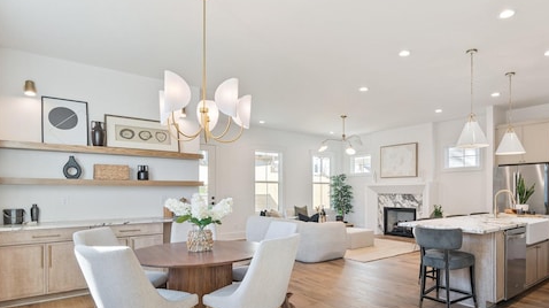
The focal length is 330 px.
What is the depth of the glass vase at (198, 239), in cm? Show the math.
Edge pixels: (186, 241), (213, 241)
Physical size ≈ 23.1 cm
Size in the image = 213 − 186 = 27 px
Distance = focal length × physical size ÷ size in the image = 330 × 23.1 ÷ 27 = 282.3 cm
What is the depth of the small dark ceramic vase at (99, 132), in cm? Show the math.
Edge pixels: (98, 120), (98, 146)
Physical size ≈ 33.2 cm
Size in the image = 146 − 120 = 26 px
Distance = focal length × physical size ÷ size in the image = 330 × 33.2 ÷ 26 = 421.4 cm
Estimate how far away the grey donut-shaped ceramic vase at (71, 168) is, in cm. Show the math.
Edge pixels: (72, 155), (72, 179)
Physical size ≈ 30.5 cm
Size in the image = 179 − 155 = 24 px
Distance = focal length × physical size ÷ size in the image = 330 × 30.5 ÷ 24 = 419.4 cm
